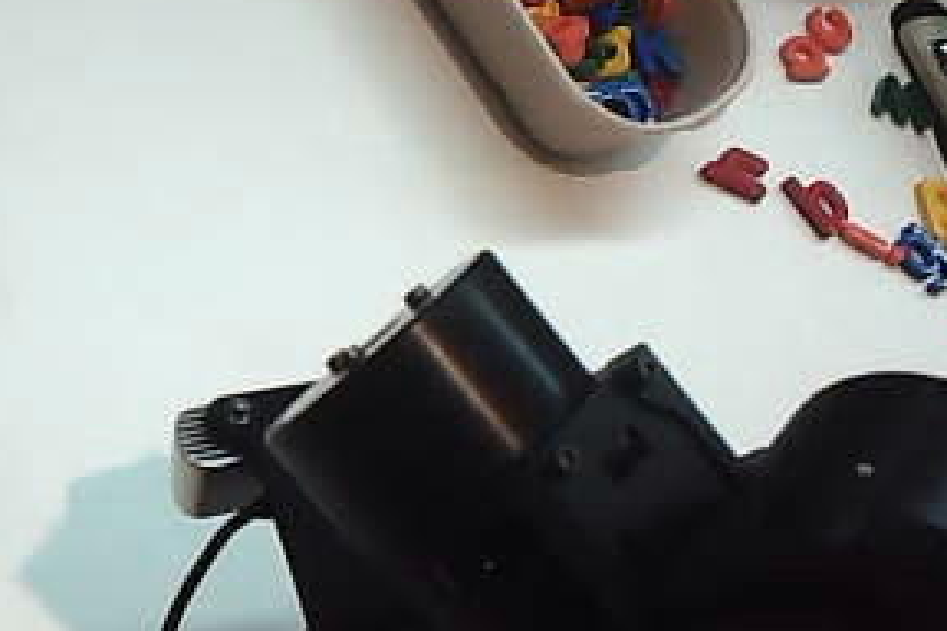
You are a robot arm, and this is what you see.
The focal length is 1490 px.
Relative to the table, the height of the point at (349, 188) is 0.0 centimetres.
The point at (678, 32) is 2.5 centimetres above the table.
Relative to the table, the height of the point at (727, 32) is 4.1 centimetres.
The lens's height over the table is 44.6 centimetres.
